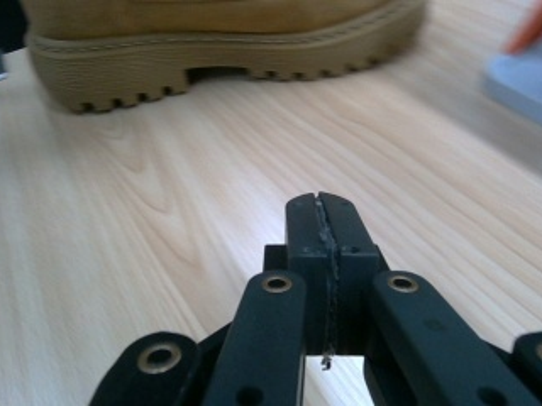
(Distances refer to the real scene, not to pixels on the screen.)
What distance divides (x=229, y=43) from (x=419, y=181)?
151 mm

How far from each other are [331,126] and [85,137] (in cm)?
16.0

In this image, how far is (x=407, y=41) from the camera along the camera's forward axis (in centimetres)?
27.5

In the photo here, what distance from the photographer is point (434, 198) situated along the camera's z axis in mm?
184

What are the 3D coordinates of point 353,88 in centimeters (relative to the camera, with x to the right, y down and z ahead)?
(5.6, -7.8, 25.0)

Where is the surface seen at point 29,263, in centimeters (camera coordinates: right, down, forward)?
(-11.9, 3.0, 18.6)

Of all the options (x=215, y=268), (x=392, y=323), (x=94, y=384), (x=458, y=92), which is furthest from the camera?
(x=458, y=92)

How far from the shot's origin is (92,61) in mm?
232

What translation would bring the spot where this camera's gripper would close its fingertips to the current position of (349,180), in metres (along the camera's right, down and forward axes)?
(0.030, -0.019, 0.086)

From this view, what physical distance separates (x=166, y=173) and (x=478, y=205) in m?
0.169

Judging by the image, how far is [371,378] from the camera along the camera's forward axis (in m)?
0.069

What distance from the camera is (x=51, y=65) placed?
232 mm

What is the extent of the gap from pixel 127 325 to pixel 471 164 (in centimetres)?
18.9

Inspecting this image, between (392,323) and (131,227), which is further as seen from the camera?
(131,227)

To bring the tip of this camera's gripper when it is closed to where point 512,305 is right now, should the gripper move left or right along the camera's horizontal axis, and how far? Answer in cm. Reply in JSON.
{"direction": "right", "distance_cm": 8.6}

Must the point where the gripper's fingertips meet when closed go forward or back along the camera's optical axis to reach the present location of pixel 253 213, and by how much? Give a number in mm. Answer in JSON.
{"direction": "forward", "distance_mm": 78}

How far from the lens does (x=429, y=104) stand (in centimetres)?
23.1

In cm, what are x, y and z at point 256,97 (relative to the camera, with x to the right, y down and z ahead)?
(-1.0, -7.3, 25.4)

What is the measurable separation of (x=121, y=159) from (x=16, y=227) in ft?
0.215

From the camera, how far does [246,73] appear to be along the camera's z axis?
0.274 meters

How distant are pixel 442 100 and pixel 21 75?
0.325 metres

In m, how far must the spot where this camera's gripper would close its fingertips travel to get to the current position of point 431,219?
0.092

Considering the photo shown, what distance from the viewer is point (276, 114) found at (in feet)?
0.788

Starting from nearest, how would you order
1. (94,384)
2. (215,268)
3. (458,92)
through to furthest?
(94,384) < (215,268) < (458,92)

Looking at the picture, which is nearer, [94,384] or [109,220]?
[94,384]

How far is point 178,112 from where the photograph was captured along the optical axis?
0.825 ft

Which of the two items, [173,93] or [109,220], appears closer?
[109,220]
